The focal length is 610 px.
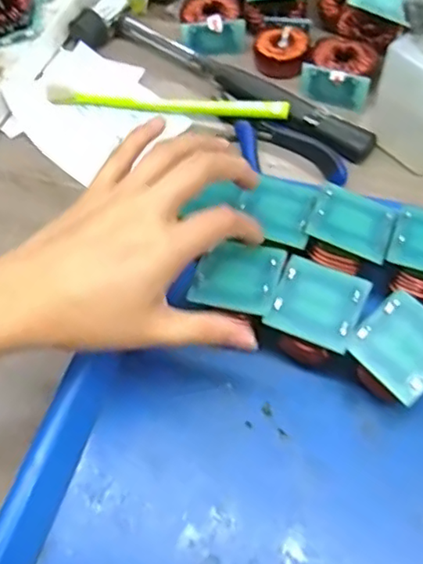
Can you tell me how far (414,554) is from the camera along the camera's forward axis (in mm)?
302

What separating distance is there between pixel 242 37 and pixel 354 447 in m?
0.344

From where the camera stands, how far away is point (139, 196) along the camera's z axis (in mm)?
298

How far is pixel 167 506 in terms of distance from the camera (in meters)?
0.321

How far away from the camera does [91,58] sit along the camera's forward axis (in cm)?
52.0

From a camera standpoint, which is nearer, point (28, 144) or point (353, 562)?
point (353, 562)

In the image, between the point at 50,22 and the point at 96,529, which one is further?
the point at 50,22

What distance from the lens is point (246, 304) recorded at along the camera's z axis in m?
0.334

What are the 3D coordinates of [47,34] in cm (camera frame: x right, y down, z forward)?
(-13.3, -20.0, 50.5)

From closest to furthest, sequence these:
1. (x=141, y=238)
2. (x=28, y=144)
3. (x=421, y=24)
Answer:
(x=141, y=238) < (x=421, y=24) < (x=28, y=144)

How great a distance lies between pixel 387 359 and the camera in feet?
1.031

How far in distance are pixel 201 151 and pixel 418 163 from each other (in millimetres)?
194

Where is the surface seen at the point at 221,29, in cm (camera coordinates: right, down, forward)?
(0.8, -20.0, 49.4)

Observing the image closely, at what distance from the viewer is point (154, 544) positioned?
12.26 inches

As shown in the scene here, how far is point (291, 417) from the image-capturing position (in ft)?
1.125

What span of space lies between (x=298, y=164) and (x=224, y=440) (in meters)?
0.211

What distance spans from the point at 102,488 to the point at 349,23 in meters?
0.388

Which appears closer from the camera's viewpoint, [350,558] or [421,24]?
[350,558]

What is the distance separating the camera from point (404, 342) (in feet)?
1.036

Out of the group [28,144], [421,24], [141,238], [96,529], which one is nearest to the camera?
[141,238]

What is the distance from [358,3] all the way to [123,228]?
11.23 inches

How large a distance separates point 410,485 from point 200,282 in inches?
6.23

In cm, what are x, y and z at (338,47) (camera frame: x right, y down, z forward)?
(9.7, -17.9, 47.7)
